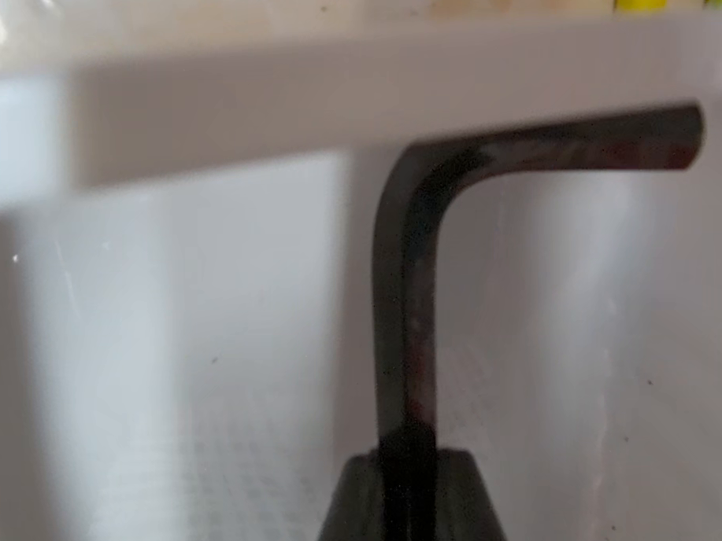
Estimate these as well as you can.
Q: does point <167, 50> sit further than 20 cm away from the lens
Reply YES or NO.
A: NO
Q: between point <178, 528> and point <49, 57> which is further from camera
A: point <178, 528>
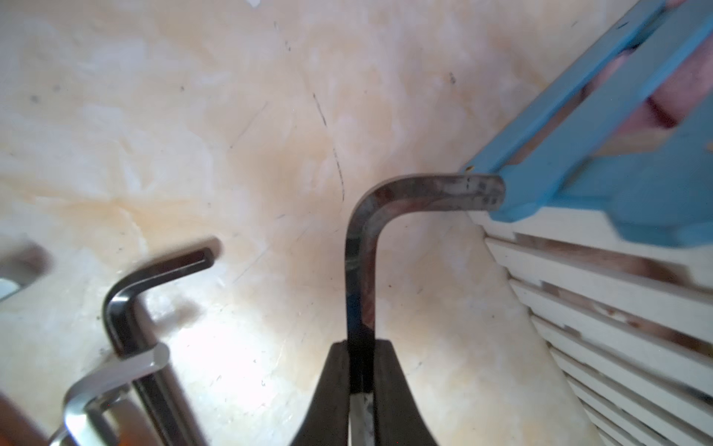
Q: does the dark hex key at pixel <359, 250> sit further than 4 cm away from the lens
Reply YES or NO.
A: YES
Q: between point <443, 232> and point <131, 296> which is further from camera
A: point <443, 232>
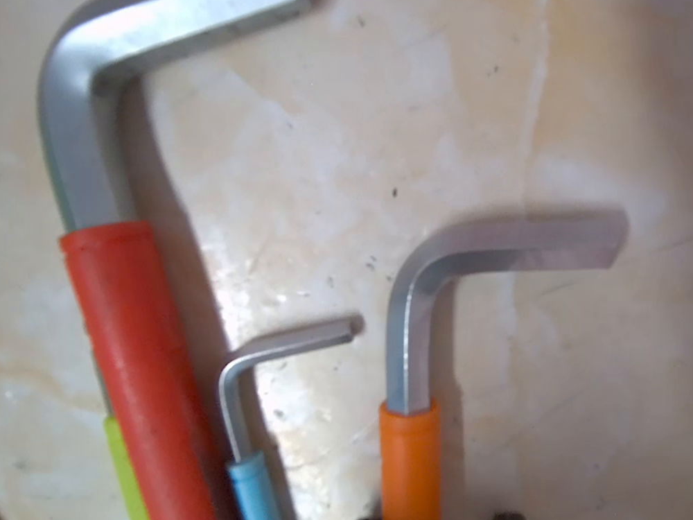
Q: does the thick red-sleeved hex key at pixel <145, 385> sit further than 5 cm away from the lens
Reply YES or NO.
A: YES
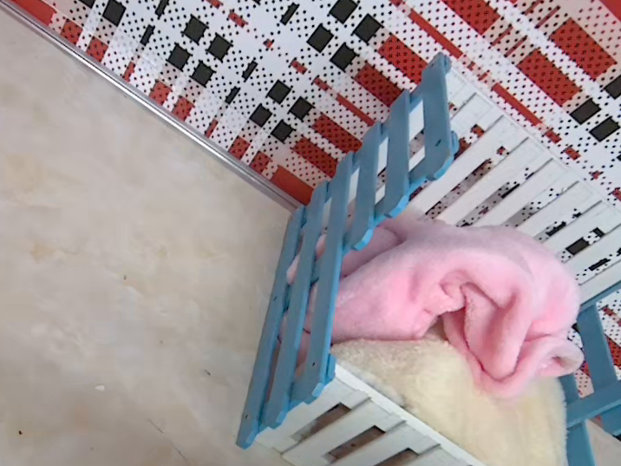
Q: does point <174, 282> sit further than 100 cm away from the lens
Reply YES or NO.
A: NO
